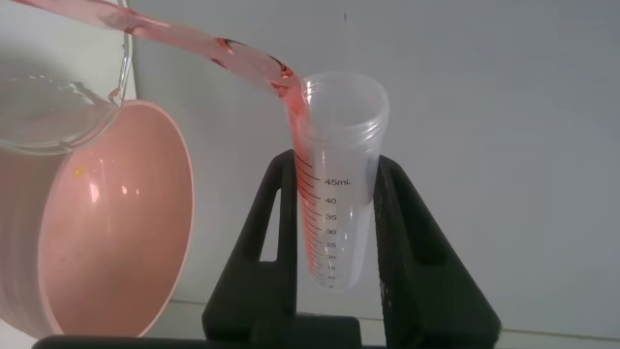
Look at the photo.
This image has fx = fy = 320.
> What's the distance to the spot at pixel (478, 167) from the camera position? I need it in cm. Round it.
Roughly 30 centimeters.
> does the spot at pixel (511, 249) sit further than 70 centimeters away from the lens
no
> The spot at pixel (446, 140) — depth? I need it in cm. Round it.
30 centimeters, roughly.
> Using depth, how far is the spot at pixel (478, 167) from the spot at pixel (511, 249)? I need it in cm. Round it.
10 centimeters
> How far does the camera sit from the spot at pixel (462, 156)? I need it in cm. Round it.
It's 30 centimeters away.
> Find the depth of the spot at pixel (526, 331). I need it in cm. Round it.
Somewhere near 36 centimeters.
